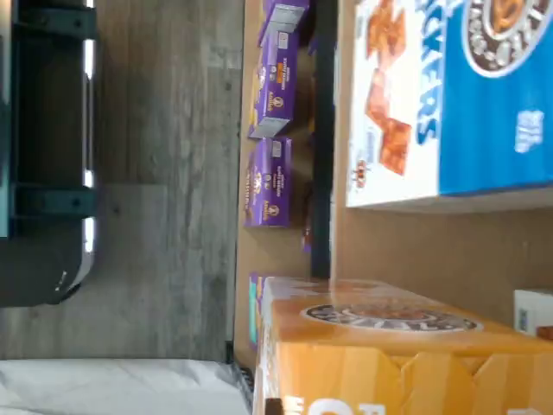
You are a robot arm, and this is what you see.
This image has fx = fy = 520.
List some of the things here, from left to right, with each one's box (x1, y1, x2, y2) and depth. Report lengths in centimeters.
- white plastic sheet: [0, 360, 247, 415], 96.7 cm
- purple box: [245, 137, 291, 227], 81.3 cm
- purple box: [249, 32, 298, 138], 81.9 cm
- purple box: [249, 272, 268, 349], 91.1 cm
- blue cracker box: [347, 0, 553, 211], 22.5 cm

